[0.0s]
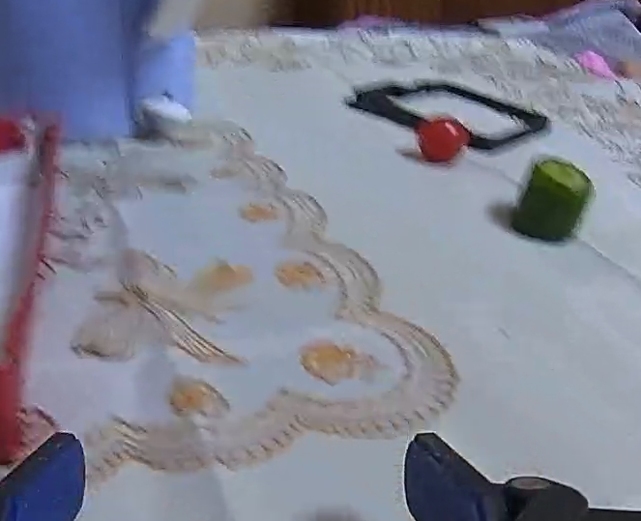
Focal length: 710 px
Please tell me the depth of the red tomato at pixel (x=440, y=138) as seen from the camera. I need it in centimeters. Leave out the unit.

38.7

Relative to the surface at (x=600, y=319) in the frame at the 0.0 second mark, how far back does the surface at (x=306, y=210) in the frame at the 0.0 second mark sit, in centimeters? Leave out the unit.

5.9

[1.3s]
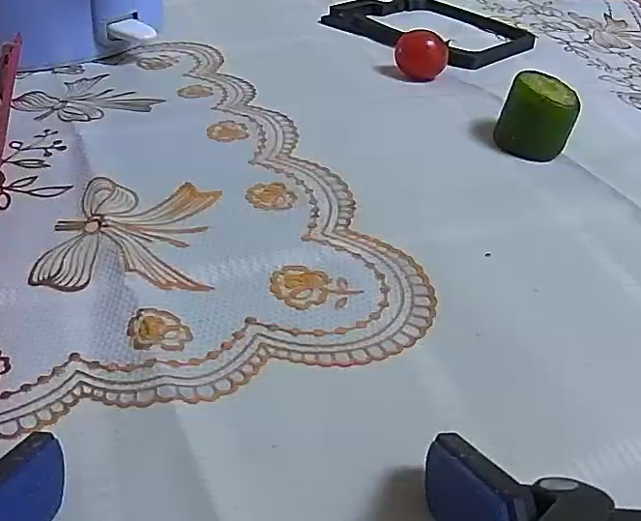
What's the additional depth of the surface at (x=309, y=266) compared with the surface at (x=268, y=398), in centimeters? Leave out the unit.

4.8

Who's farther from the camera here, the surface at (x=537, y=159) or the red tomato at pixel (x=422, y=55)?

red tomato at pixel (x=422, y=55)

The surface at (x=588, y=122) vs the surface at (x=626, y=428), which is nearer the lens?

surface at (x=626, y=428)

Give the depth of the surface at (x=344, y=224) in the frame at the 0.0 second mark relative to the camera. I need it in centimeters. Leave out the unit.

31.9

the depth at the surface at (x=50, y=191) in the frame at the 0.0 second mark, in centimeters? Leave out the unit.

25.0

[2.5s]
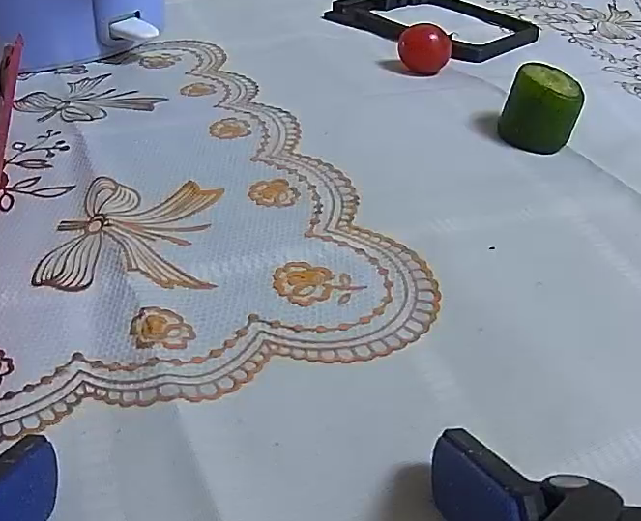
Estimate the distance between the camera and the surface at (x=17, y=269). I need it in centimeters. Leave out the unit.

21.7

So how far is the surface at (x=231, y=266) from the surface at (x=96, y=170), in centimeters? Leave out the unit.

8.0

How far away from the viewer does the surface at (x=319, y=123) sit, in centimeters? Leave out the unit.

31.0

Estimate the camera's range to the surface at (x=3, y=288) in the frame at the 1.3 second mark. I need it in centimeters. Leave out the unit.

20.8

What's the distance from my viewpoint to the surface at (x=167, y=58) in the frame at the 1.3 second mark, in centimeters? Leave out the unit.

38.0

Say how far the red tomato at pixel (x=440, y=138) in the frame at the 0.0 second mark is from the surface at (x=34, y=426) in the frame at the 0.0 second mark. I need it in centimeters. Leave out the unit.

26.9

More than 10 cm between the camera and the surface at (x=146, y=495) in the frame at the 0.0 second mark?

Yep.

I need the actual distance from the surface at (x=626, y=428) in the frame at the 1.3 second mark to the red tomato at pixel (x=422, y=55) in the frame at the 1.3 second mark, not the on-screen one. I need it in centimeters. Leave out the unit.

24.0

